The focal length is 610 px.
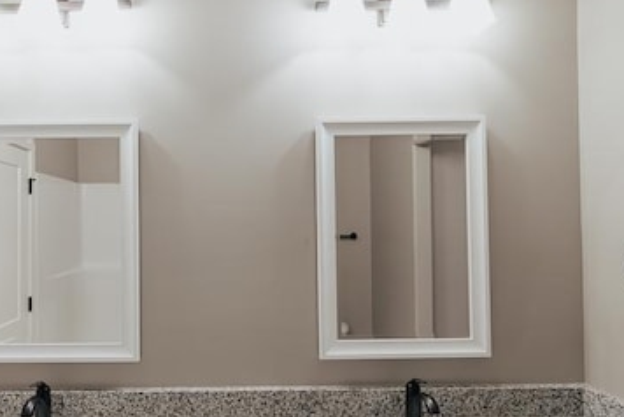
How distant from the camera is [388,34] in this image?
198cm

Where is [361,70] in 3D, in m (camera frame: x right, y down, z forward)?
(0.15, -0.43, 1.97)

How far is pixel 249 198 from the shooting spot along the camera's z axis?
6.25 ft

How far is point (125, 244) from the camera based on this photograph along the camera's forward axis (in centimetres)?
181

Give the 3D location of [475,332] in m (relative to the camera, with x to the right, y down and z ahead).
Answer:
(0.50, 0.39, 1.98)

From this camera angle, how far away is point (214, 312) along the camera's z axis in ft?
6.17

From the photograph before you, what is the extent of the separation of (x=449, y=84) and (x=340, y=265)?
669 millimetres

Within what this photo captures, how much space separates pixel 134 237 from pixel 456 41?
3.91 ft

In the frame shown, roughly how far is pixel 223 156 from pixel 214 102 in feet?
0.57

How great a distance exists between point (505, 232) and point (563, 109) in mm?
428

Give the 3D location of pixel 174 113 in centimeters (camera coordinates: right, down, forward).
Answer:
(-44, -30, 188)

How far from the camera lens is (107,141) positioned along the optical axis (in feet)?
5.98

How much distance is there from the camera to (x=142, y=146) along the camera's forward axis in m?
1.85

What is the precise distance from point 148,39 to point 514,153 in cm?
122

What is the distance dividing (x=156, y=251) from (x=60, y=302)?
337 millimetres

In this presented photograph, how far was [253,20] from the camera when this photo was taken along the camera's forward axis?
192 cm

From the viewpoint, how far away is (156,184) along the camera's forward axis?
6.11 feet

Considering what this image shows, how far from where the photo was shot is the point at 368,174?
1.94 metres
